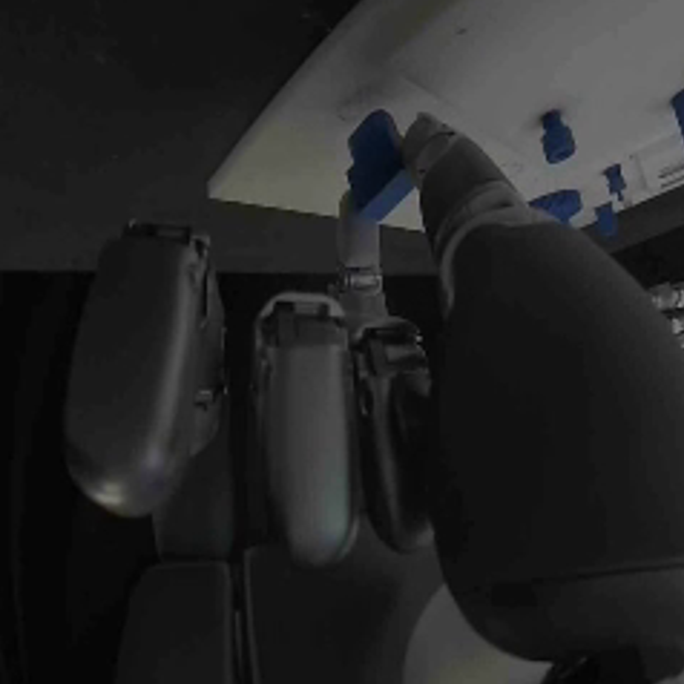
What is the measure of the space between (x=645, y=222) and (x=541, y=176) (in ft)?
1.29

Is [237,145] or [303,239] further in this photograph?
[303,239]

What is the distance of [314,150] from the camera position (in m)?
0.16

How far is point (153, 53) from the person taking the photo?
0.337 ft

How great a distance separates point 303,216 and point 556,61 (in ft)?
0.57

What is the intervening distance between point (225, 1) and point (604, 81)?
13.3cm

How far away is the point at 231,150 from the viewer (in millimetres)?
162

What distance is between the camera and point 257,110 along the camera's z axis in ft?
0.46

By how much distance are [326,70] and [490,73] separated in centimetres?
5.4

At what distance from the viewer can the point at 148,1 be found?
85mm

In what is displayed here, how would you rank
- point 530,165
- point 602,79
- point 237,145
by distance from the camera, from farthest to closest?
point 530,165, point 237,145, point 602,79

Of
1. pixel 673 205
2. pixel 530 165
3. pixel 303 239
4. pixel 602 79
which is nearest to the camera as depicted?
pixel 602 79

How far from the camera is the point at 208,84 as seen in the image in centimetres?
12.1

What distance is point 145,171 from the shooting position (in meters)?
0.16

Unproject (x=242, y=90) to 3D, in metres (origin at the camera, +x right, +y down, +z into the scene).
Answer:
(-0.039, -0.070, 0.128)

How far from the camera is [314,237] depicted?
0.28 metres

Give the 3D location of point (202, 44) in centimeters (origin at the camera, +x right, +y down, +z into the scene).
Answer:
(-4.8, -7.1, 10.4)

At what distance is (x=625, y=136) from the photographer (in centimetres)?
14.5

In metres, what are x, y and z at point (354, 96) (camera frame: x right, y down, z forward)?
(0.002, -0.071, 0.128)

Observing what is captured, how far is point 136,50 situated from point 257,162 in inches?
2.70

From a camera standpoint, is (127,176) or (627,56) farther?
(127,176)

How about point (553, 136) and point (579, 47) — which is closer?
point (579, 47)

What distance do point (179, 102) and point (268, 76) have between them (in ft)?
0.11
